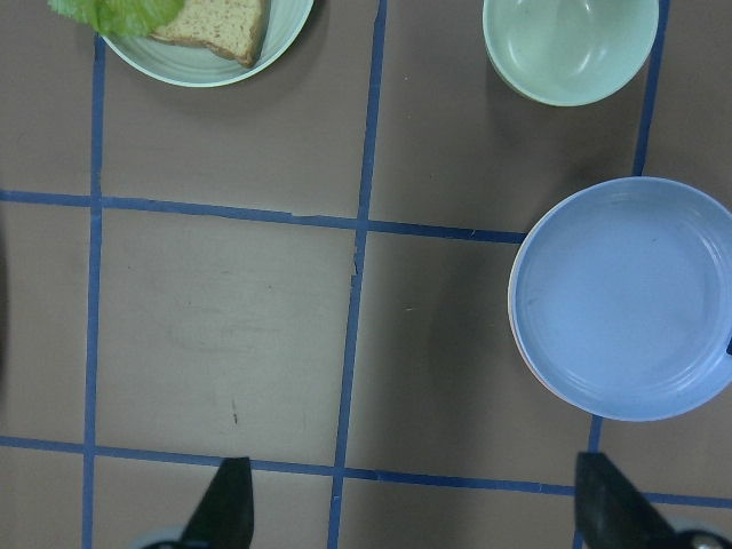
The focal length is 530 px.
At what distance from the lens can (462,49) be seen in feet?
1.531

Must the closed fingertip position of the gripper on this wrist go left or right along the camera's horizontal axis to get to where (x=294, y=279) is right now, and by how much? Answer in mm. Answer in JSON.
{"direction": "left", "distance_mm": 82}

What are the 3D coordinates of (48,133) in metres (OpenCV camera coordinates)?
(-0.289, -0.130, 0.477)

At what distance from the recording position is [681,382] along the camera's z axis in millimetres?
472

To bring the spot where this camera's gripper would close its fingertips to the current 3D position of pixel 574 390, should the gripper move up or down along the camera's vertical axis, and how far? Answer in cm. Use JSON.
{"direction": "down", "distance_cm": 4.5}

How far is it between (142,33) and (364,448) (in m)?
0.418

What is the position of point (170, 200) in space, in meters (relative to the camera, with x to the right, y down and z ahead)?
(-0.181, -0.069, 0.484)

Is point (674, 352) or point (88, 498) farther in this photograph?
point (88, 498)

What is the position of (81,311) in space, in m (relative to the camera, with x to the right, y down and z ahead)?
(-0.269, 0.033, 0.497)

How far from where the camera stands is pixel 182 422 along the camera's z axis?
0.510 m

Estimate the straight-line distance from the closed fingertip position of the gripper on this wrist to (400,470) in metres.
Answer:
0.380

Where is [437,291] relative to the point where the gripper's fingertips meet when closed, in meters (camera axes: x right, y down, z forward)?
(0.051, -0.044, 0.334)

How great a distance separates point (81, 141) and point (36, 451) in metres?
0.302

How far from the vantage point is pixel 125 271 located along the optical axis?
19.38 inches

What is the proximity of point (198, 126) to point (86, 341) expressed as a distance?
0.749 feet

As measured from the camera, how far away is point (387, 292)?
0.494 metres

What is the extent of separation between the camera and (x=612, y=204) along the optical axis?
0.467m

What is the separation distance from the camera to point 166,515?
52.3 centimetres

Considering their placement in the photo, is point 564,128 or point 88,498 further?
point 88,498

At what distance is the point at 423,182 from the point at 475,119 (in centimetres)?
7.2

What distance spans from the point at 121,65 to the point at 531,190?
1.255 ft

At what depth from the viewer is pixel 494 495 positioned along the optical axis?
0.520 meters

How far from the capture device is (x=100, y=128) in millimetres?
476

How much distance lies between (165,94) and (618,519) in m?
0.478
